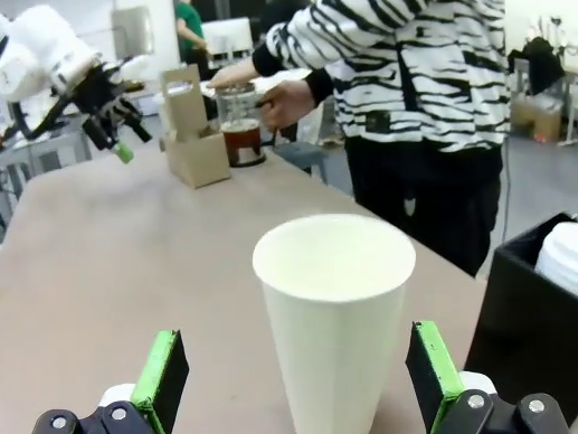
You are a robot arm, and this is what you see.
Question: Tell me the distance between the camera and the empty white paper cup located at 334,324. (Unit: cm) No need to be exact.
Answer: Looks like 19 centimetres.

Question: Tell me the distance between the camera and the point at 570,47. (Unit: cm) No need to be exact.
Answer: Looks like 356 centimetres.

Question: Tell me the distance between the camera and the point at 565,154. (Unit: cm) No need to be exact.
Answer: Looks like 353 centimetres.

